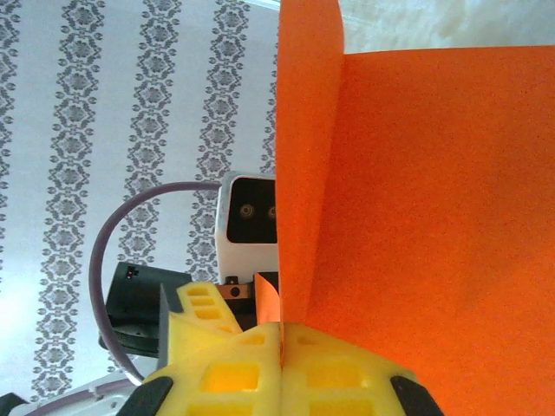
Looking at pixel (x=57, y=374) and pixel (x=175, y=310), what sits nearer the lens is pixel (x=175, y=310).
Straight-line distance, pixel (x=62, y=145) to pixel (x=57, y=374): 18.2 inches.
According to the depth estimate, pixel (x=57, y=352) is 26.9 inches from the camera.
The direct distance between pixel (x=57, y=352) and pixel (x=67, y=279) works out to 6.0 inches.
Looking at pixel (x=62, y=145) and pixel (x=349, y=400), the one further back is pixel (x=62, y=145).
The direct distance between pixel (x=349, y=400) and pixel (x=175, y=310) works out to 3.8 inches.
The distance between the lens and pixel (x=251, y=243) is 8.6 inches.
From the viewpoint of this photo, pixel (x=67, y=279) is 26.5 inches away.
